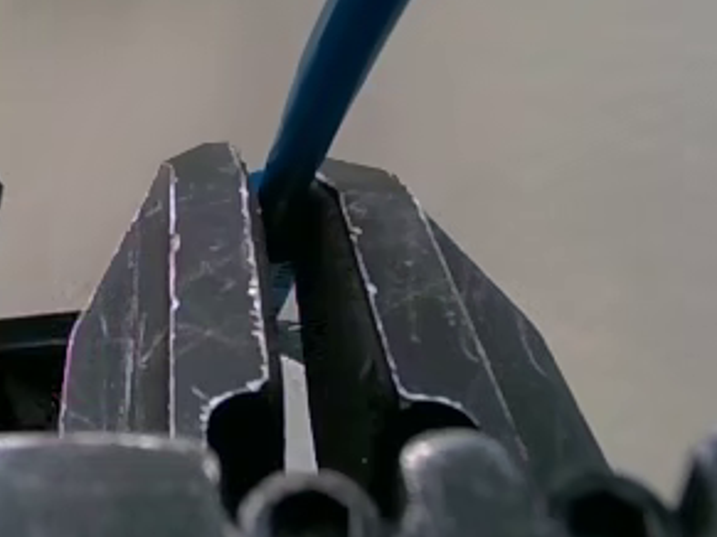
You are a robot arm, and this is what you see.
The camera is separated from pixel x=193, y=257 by 7.6 cm.
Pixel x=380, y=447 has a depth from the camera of 6.8 cm.
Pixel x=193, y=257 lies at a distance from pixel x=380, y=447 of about 2.1 cm.
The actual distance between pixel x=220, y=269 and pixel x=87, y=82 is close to 18.4 cm.
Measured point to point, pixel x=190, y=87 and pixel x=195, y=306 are 15.6 cm apart.
